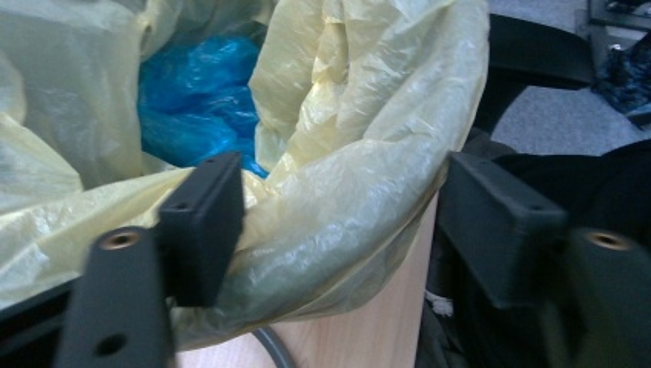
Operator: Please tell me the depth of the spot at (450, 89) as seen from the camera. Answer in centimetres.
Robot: ~10.7 cm.
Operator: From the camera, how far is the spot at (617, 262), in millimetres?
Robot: ~62 mm.
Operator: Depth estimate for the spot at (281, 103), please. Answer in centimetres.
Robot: ~21.7 cm.
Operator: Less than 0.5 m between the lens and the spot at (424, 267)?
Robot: Yes.
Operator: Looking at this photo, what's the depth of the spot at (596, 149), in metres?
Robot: ~1.190 m.
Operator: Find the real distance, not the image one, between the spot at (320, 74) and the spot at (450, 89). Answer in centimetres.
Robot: ~9.0 cm.
